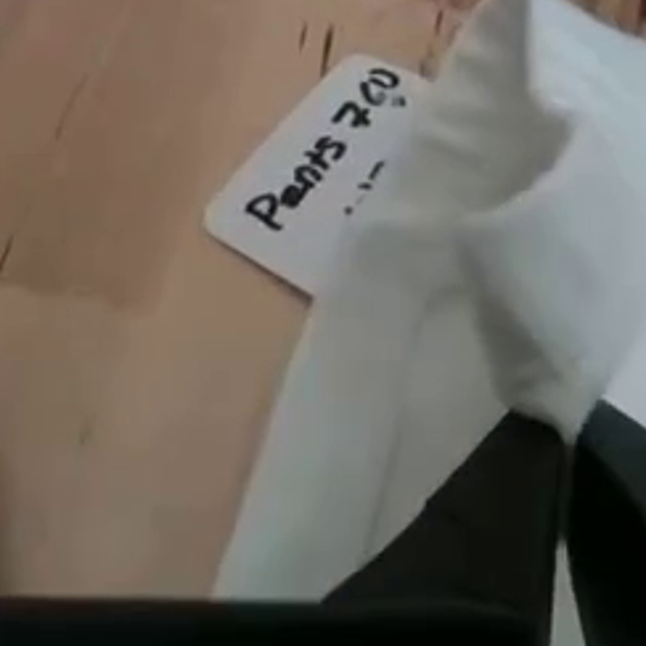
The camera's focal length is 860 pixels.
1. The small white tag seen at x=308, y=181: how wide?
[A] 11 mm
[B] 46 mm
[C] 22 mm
[C]
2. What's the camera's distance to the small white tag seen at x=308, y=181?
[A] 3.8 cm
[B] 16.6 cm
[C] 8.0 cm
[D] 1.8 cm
[B]
